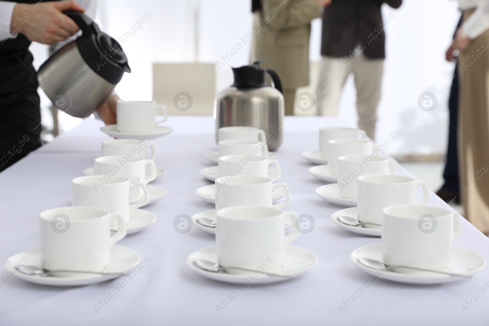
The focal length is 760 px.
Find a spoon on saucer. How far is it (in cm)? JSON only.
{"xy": [383, 266], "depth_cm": 85.4}
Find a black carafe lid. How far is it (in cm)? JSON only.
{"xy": [99, 49], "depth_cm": 137.3}
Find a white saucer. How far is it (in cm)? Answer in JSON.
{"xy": [73, 278], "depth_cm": 81.7}
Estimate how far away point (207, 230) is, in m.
0.96
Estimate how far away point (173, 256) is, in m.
0.92
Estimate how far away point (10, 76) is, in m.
1.71
